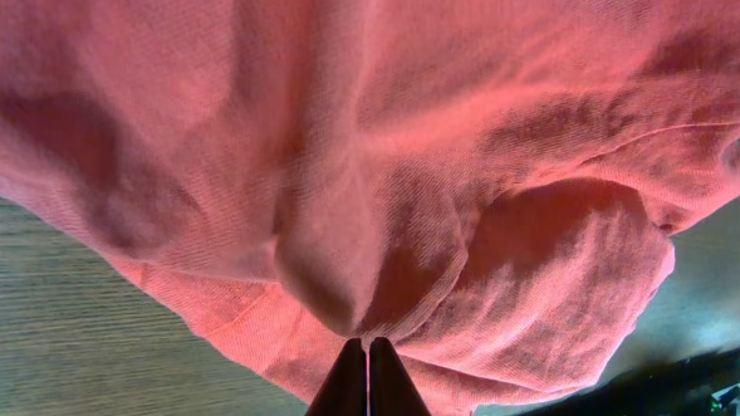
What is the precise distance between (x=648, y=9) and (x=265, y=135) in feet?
0.362

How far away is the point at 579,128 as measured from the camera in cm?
12.5

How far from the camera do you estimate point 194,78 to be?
0.077 m

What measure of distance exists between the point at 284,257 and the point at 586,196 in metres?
0.103

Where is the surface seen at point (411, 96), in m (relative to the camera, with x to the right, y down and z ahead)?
(0.010, -0.027, 0.097)

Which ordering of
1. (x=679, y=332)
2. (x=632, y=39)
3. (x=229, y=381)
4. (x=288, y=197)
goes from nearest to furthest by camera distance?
(x=288, y=197), (x=632, y=39), (x=229, y=381), (x=679, y=332)

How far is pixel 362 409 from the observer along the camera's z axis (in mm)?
65

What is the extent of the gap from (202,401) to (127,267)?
0.221ft

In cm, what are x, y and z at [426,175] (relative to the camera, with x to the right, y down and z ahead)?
(1.5, -0.9, 11.2)

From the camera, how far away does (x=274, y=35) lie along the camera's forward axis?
0.079 metres

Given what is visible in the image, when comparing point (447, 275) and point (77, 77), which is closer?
point (77, 77)

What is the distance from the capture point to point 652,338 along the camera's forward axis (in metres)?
0.294

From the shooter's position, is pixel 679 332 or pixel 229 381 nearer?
pixel 229 381

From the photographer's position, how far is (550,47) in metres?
0.108

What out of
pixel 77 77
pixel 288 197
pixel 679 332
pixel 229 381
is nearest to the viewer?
pixel 77 77

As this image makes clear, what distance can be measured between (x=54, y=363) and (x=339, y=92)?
0.336 ft

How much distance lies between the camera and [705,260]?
0.846ft

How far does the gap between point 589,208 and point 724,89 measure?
0.186 ft

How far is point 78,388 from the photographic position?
0.113 meters

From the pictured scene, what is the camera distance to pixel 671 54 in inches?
4.88

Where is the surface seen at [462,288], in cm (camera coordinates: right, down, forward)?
(2.8, 2.4, 12.2)

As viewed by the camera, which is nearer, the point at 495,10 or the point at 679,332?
the point at 495,10

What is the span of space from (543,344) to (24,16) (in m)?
0.161
